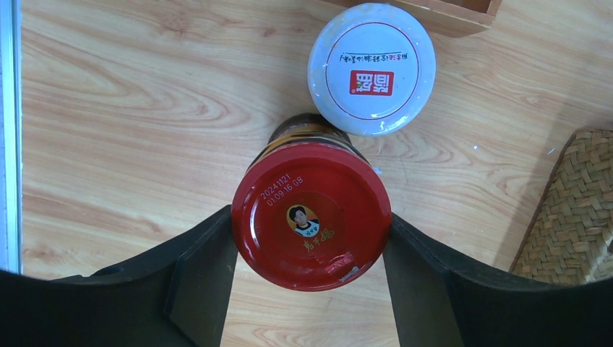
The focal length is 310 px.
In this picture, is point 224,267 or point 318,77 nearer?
point 224,267

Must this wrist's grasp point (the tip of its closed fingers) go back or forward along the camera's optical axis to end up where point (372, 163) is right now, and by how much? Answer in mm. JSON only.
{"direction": "forward", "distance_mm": 109}

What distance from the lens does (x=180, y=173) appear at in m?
0.26

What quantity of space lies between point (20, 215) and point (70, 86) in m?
0.13

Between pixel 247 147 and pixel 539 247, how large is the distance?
256 millimetres

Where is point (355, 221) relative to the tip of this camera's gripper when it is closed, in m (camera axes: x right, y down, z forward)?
(0.018, -0.001, -0.024)

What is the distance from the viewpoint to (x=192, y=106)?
0.24 m

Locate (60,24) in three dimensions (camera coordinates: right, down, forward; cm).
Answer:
(-18.5, -11.2, 22.6)

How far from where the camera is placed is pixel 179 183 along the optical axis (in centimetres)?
26.2

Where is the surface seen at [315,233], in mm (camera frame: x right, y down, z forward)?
(1, 23, 126)

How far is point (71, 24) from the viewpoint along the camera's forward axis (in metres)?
0.23

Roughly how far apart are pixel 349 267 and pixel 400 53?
10.0 centimetres

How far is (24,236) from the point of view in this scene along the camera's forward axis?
27.5 cm

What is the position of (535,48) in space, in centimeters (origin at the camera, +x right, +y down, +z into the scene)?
(16.9, -9.7, 23.3)

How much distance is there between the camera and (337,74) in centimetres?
14.6

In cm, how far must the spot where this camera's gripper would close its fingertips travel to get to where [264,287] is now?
17.1

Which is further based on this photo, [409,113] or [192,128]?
[192,128]

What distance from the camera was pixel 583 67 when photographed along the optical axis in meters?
0.24

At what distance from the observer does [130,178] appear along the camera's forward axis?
0.26m

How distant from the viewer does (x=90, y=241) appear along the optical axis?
277 mm

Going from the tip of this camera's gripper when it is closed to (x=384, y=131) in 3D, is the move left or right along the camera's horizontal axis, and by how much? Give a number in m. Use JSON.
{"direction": "right", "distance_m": 0.037}

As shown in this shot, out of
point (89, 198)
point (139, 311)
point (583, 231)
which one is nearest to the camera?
point (139, 311)

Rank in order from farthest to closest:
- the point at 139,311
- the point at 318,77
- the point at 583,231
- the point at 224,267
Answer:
the point at 583,231 > the point at 318,77 > the point at 224,267 > the point at 139,311

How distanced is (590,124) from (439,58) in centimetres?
13.9

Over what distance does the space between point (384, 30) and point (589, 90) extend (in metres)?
0.21

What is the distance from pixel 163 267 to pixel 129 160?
213 millimetres

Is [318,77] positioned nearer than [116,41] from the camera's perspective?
Yes
